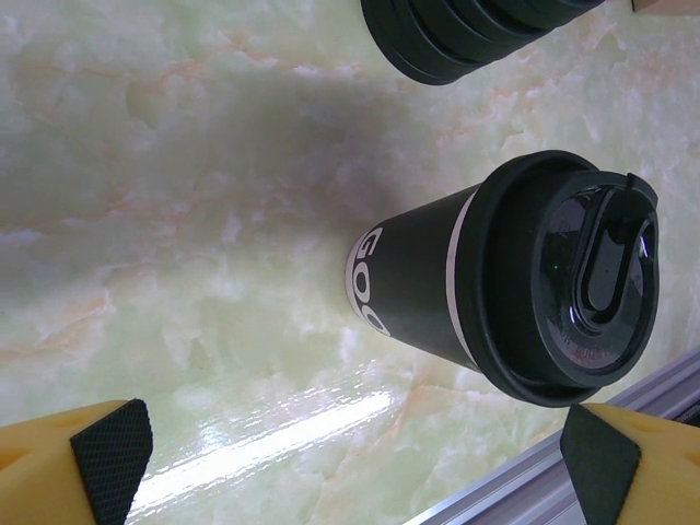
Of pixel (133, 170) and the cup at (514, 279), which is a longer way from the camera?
pixel (133, 170)
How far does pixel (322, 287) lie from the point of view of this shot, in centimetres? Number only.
22.5
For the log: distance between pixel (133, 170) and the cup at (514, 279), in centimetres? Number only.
15.9
